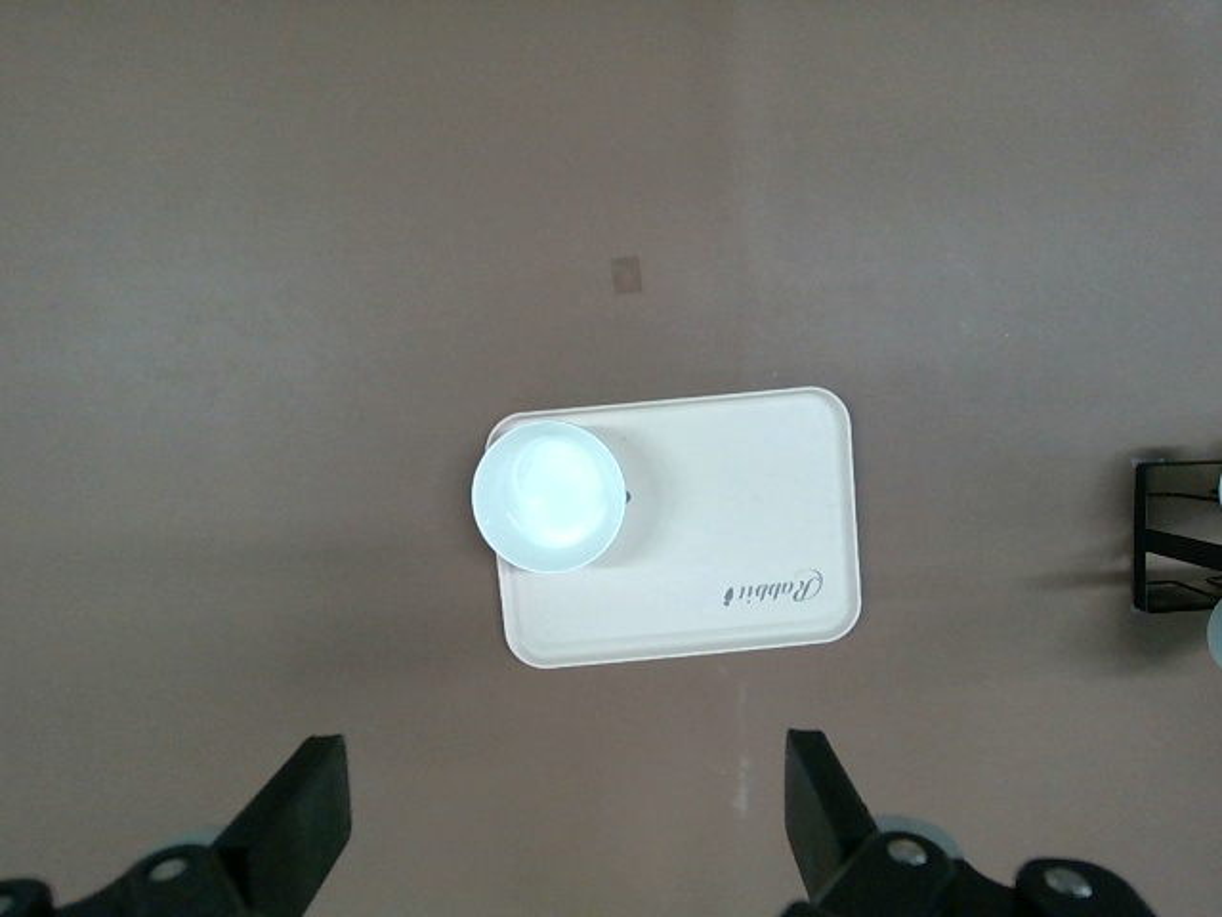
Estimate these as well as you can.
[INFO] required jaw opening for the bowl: 0.120 meters.
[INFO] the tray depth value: 0.628 meters.
